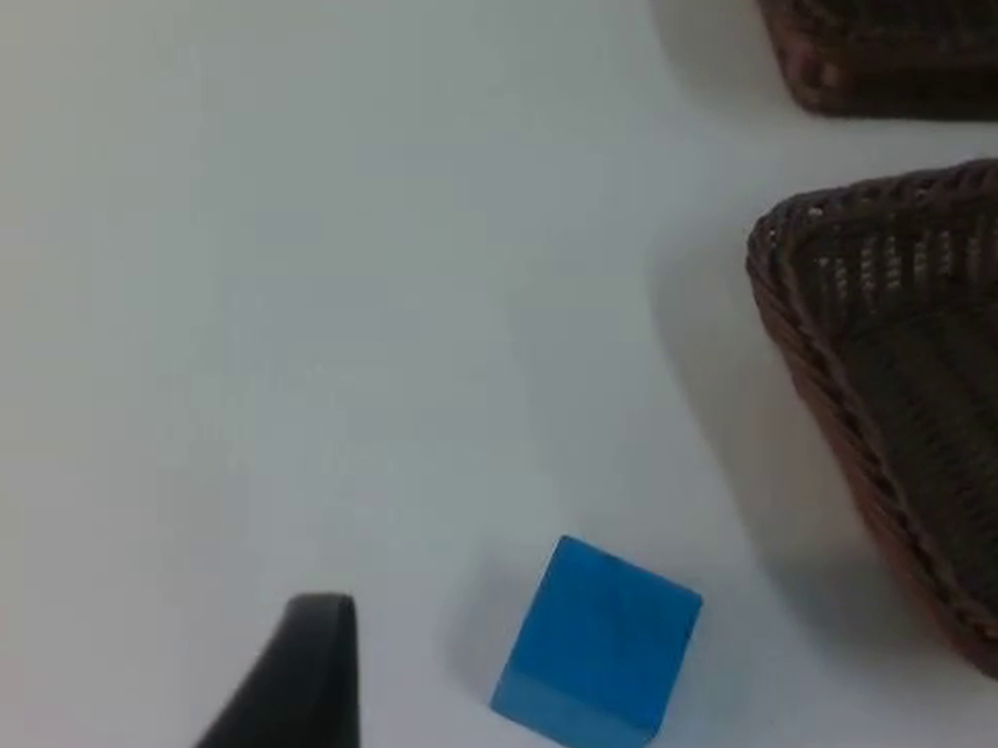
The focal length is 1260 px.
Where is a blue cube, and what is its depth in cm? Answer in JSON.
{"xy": [594, 650], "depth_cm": 39.1}
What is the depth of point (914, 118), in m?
0.578
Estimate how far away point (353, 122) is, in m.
0.566
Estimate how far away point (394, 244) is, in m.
0.530
